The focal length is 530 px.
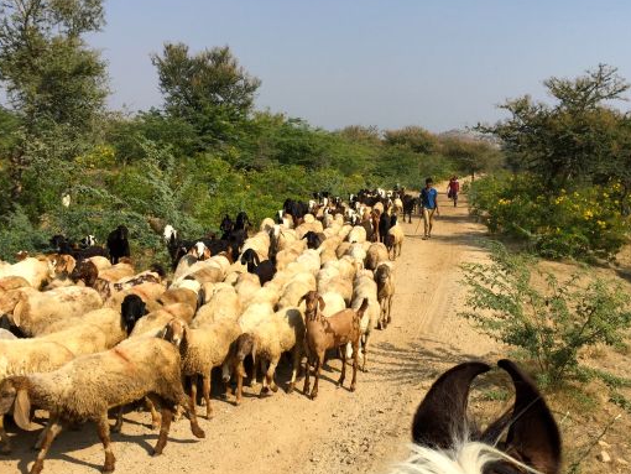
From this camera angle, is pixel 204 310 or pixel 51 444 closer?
pixel 51 444

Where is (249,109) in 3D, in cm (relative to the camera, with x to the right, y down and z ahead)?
(-374, -723, 3063)

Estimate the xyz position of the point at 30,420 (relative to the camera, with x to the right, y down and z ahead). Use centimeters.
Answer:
(-311, 200, 588)

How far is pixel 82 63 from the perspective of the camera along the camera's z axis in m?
15.1

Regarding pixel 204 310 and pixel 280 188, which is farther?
pixel 280 188

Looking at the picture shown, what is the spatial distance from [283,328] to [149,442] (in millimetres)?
2248

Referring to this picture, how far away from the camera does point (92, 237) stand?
1239 cm

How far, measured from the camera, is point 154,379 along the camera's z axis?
586 cm

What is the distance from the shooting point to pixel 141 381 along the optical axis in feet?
18.8

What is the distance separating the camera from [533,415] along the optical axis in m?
1.46

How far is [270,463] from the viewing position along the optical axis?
223 inches

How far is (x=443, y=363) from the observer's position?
8.05 m

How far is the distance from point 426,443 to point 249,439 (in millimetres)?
5131

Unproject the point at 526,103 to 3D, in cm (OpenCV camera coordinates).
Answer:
(808, -510, 2017)

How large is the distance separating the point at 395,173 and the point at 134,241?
26723 mm

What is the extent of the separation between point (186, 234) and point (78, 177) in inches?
164

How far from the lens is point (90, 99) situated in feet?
50.9

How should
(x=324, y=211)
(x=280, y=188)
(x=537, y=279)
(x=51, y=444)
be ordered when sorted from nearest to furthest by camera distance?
(x=51, y=444), (x=537, y=279), (x=324, y=211), (x=280, y=188)

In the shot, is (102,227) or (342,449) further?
(102,227)

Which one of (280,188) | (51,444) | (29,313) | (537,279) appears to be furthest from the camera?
(280,188)

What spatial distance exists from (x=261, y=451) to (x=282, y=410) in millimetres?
950

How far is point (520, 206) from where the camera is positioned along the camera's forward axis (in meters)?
17.7

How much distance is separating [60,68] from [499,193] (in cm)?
1604
